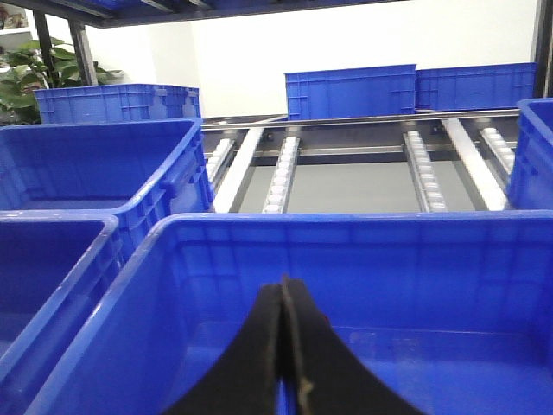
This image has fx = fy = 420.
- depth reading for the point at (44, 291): 572 mm
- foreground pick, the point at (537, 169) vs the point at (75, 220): The point at (75, 220)
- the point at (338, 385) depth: 68 mm
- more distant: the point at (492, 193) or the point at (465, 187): The point at (465, 187)
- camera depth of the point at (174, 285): 493 mm
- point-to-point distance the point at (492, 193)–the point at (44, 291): 711 mm
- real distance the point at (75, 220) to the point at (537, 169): 616 mm
